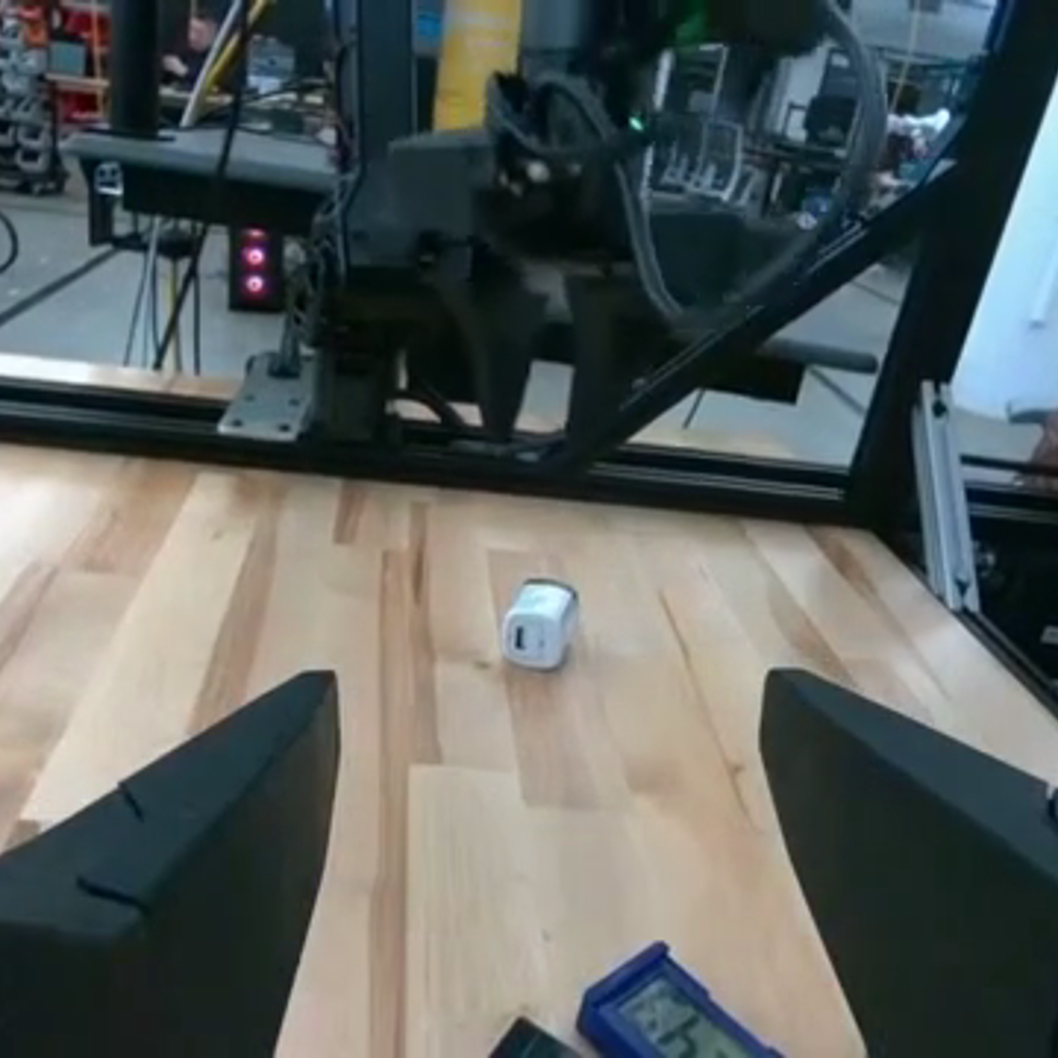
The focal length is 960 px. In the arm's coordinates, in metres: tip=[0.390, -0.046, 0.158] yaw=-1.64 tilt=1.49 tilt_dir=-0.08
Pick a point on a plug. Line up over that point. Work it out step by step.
Plug: at (536, 624)
Going straight down, the gripper lands: below the picture
Offset right in the picture ≈ 0.039 m
Offset up in the picture ≈ 0.286 m
Picture right, in the arm's axes = (cos(yaw), sin(yaw)) = (cos(-1.64), sin(-1.64)) = (-0.069, -0.998)
Picture up, in the arm's axes = (-sin(yaw), cos(yaw)) = (0.998, -0.069)
Move = offset right * picture right + offset up * picture up = 0.039 * (-0.069, -0.998) + 0.286 * (0.998, -0.069) = (0.283, -0.059) m
New position = tip + move = (0.390, -0.046) + (0.283, -0.059) = (0.673, -0.105) m
Length of the move = sqrt(0.283^2 + (-0.059)^2) = 0.289 m
Lined up before moving (within 0.02 m)? 0.289 >= 0.02, so no
